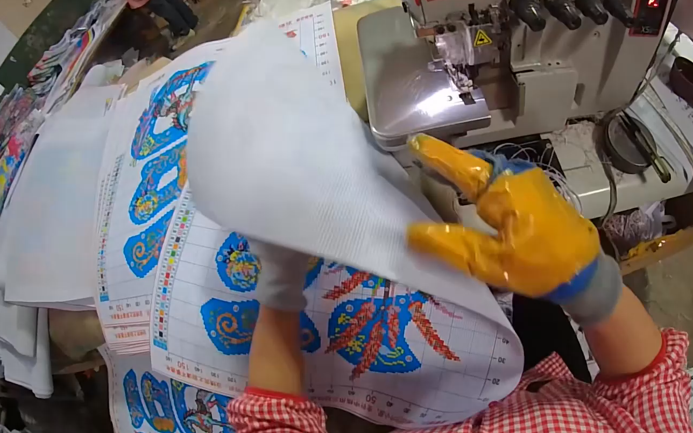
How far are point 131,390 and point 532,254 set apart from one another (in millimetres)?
1012

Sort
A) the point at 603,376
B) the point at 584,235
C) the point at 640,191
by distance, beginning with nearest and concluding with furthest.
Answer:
the point at 584,235 < the point at 603,376 < the point at 640,191

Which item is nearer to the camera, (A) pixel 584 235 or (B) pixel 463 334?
(A) pixel 584 235

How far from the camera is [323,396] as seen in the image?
0.409 meters

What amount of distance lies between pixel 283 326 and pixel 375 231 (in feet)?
0.444

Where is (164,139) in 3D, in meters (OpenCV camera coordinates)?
(-0.344, -0.146, 0.549)

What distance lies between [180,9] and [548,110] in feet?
9.720

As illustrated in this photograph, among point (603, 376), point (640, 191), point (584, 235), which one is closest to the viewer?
point (584, 235)

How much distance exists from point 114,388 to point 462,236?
1.053 metres

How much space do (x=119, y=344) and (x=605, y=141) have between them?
81.9cm

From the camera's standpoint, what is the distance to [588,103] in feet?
1.046

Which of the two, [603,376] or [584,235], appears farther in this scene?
[603,376]

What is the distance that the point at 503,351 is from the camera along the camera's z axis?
0.327 m

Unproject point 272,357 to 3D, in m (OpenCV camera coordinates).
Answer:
(-0.077, 0.141, 0.309)

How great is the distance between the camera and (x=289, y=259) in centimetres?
30.7

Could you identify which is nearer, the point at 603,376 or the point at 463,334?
the point at 603,376

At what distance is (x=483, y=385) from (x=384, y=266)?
0.717 ft

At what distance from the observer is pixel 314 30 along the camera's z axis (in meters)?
0.574

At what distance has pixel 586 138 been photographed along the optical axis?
337 mm

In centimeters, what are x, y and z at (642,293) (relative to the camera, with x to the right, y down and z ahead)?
(102.3, 26.2, 79.7)

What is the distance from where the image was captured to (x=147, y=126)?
59.1cm

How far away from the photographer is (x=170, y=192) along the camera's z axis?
49.9cm

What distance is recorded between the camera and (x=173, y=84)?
61.5 centimetres
